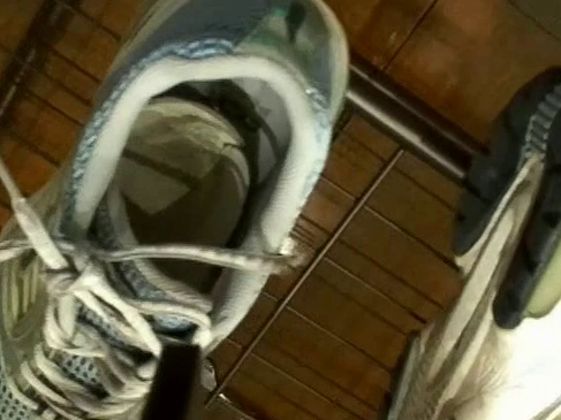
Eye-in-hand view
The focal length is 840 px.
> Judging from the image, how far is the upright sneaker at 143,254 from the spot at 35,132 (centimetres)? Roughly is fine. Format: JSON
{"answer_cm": 44}
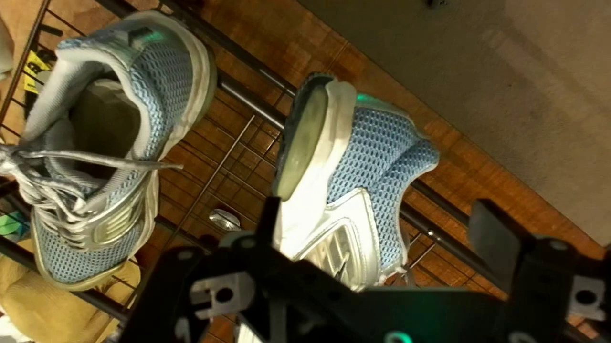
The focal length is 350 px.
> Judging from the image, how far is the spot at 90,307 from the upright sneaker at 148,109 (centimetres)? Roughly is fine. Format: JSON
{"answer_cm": 66}
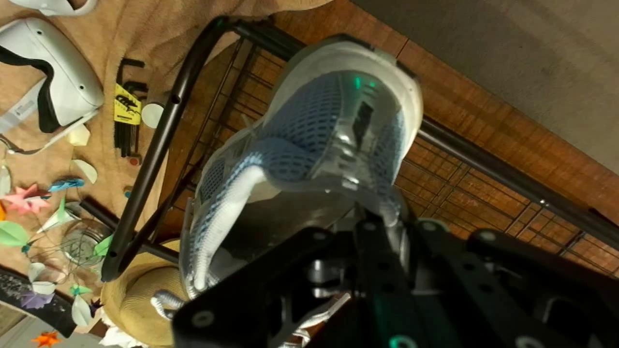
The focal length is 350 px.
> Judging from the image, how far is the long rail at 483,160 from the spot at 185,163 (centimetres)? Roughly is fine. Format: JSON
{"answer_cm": 54}
